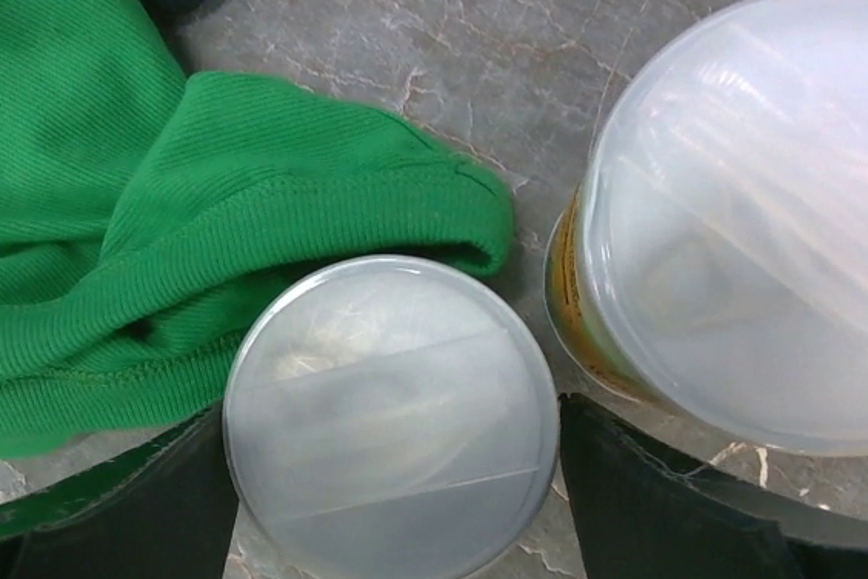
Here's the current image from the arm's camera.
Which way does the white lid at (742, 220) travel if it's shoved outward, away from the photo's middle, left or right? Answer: right
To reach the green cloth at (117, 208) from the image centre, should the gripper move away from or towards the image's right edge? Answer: away from
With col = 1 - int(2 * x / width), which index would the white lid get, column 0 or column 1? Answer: column 0
